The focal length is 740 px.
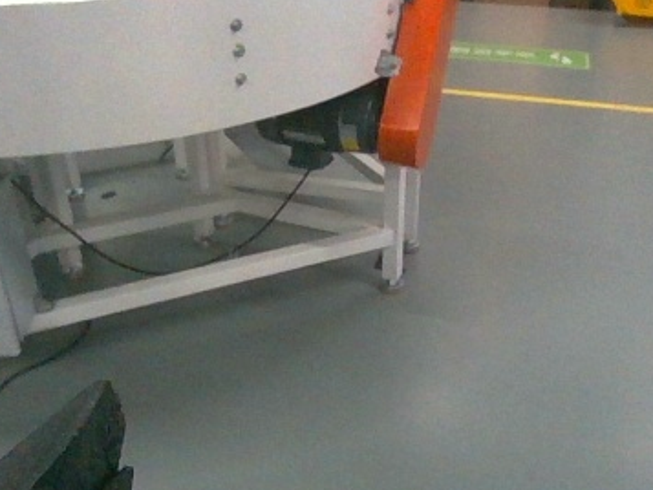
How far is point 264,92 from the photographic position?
1.232 meters

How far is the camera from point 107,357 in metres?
1.651

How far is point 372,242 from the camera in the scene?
5.749 ft

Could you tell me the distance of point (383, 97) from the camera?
1.460 meters

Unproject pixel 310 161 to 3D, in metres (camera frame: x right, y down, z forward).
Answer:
(-0.034, -0.180, 1.600)

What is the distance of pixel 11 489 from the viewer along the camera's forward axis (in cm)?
7.8

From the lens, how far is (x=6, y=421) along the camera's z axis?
1489 mm

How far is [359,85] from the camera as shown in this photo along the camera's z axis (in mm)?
1394

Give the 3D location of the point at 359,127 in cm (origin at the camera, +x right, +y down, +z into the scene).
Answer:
(6.7, -23.6, 147.9)

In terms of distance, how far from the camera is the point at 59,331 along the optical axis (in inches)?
68.25

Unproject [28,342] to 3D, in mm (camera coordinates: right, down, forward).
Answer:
(-669, 221, 1703)

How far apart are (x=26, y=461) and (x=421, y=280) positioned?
1.831 meters

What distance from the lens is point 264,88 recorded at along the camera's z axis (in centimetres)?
122.9
